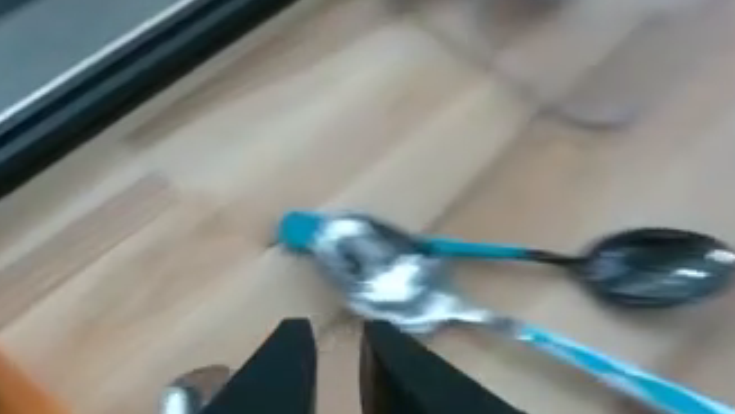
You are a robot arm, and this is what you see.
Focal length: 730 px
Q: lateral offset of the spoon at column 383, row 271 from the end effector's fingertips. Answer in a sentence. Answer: My estimate is 30 millimetres to the right.
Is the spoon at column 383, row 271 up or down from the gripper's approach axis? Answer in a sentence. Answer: Move down.
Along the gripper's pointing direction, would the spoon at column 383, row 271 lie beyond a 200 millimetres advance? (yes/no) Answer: No.
